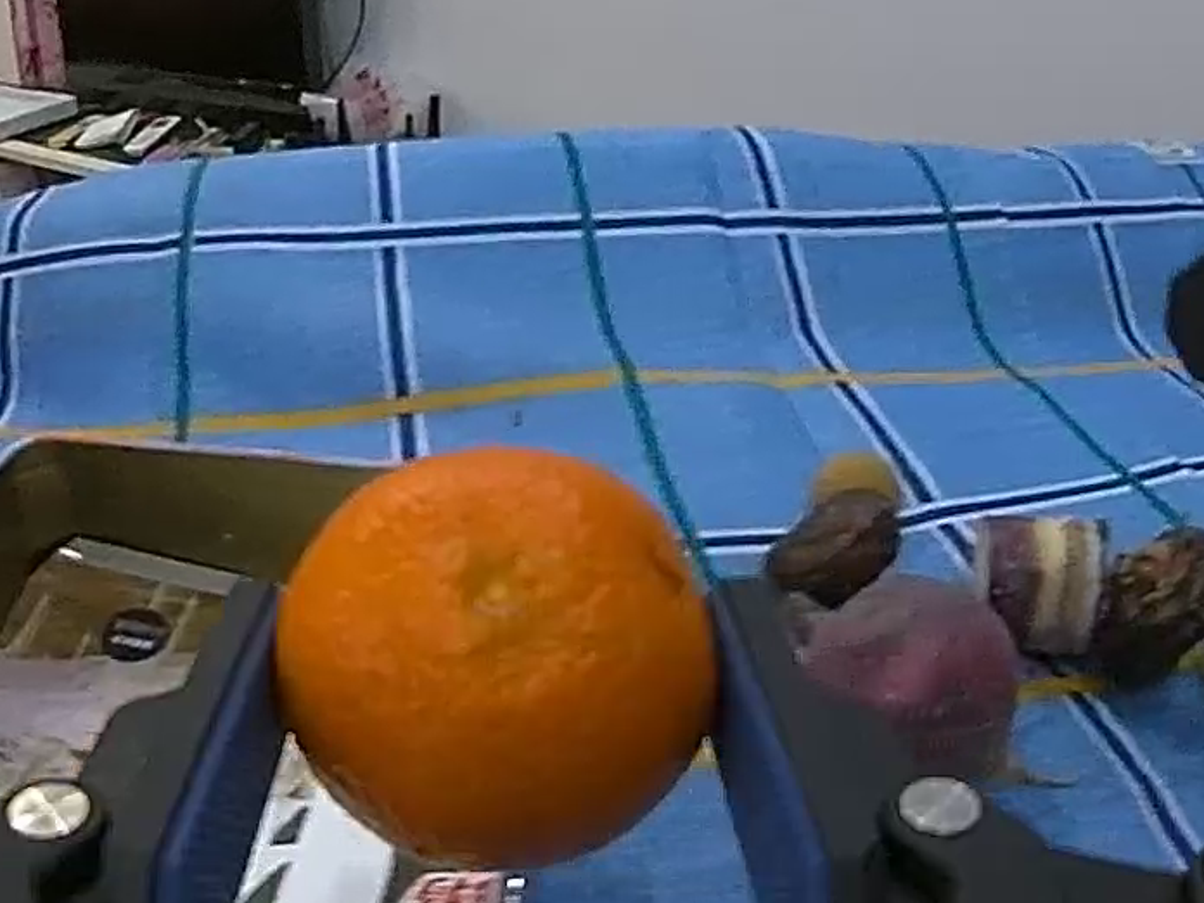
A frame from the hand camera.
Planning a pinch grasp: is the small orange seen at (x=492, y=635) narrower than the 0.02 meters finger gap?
No
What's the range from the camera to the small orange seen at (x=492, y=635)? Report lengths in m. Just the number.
0.09
